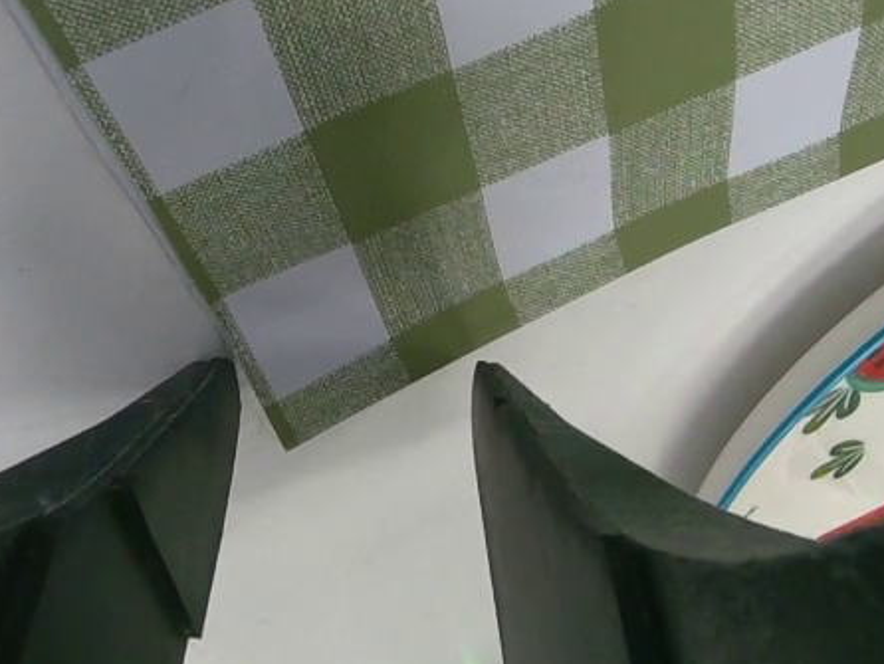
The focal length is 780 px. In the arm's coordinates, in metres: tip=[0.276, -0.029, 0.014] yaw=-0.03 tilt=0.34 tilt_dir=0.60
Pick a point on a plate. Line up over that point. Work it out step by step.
Plate: pixel (879, 429)
Going straight down, the gripper lands at: (336, 348)
Gap right in the image ≈ 0.160 m
Gap up in the image ≈ -0.068 m
Image right, in the arm's axes = (cos(yaw), sin(yaw)) = (cos(-0.03), sin(-0.03)) = (1.000, -0.030)
Image up, in the arm's axes = (-sin(yaw), cos(yaw)) = (0.030, 1.000)
Move = gap right * image right + gap up * image up = 0.160 * (1.000, -0.030) + (-0.068) * (0.030, 1.000) = (0.158, -0.073) m
Goal = tip + move = (0.276, -0.029) + (0.158, -0.073) = (0.434, -0.102) m
Length of the move = sqrt(0.158^2 + (-0.073)^2) = 0.174 m
Lined up before moving (within 0.02 m)? 0.174 >= 0.02, so no
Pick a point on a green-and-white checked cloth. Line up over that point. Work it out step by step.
Green-and-white checked cloth: pixel (421, 66)
Going straight down, the gripper lands at: (336, 348)
Gap right in the image ≈ 0.015 m
Gap up in the image ≈ 0.056 m
Image right, in the arm's axes = (cos(yaw), sin(yaw)) = (cos(-0.03), sin(-0.03)) = (1.000, -0.030)
Image up, in the arm's axes = (-sin(yaw), cos(yaw)) = (0.030, 1.000)
Move = gap right * image right + gap up * image up = 0.015 * (1.000, -0.030) + 0.056 * (0.030, 1.000) = (0.017, 0.056) m
Goal = tip + move = (0.276, -0.029) + (0.017, 0.056) = (0.293, 0.027) m
Length of the move = sqrt(0.017^2 + 0.056^2) = 0.059 m
Lined up before moving (within 0.02 m)? 0.059 >= 0.02, so no
